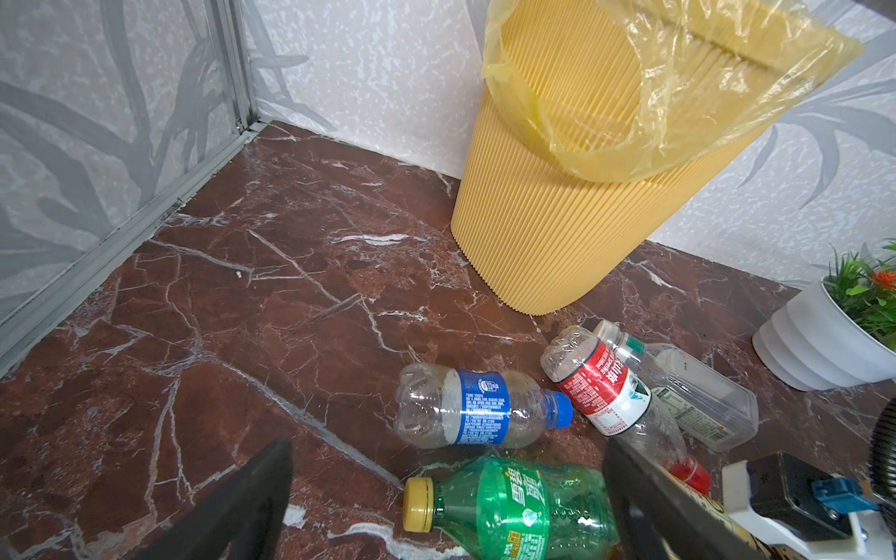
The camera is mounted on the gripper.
distance camera to the green bottle at column 518, row 510 ... 21.0 centimeters
the blue-capped bottle at column 458, row 407 horizontal side vs hand ... Right
end effector lateral offset to the green bottle at column 518, row 510 ... 5.0 centimeters to the right
